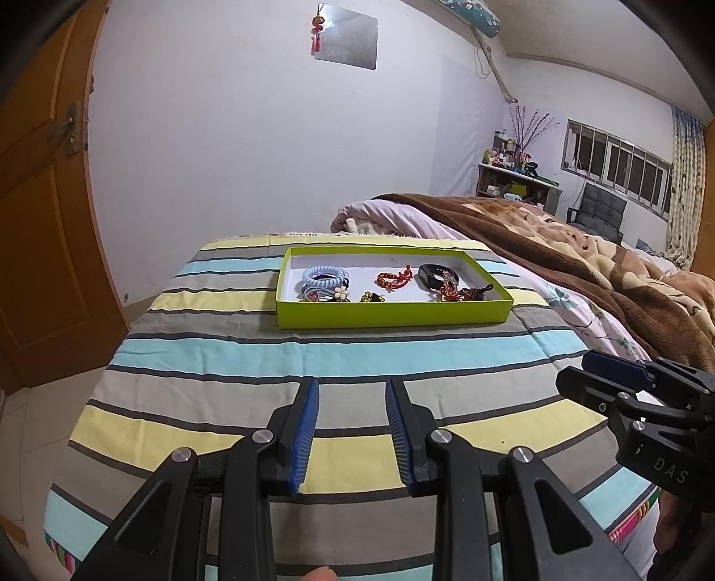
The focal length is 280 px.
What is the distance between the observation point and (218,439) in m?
0.171

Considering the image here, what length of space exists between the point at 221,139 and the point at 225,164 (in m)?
0.126

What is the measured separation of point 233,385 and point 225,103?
4.167 feet

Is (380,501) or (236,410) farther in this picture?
(236,410)

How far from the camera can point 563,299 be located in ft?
1.571

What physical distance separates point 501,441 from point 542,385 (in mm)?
96

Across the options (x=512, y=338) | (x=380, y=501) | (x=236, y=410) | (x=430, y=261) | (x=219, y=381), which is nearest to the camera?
(x=380, y=501)

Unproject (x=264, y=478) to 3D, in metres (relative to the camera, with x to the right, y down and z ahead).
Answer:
(-0.025, 0.047, 0.064)

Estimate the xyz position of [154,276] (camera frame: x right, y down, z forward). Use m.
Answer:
(-0.967, -0.174, 1.066)

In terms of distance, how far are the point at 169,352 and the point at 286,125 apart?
1282 millimetres

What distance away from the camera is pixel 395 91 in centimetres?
126.9

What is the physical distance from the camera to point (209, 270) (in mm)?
382

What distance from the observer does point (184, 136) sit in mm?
836

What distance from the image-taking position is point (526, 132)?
1855mm

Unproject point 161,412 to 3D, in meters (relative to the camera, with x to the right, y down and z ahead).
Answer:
(-0.162, 0.085, 0.178)

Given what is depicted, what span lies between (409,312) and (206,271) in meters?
0.307

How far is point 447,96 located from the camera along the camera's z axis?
148.9cm

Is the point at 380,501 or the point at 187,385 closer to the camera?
the point at 380,501

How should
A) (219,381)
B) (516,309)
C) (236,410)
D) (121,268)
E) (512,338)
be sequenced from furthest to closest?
(121,268) → (516,309) → (512,338) → (219,381) → (236,410)

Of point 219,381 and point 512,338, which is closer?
point 219,381

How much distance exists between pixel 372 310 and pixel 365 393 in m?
0.090

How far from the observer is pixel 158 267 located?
1.059m

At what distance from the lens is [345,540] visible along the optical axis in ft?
0.400
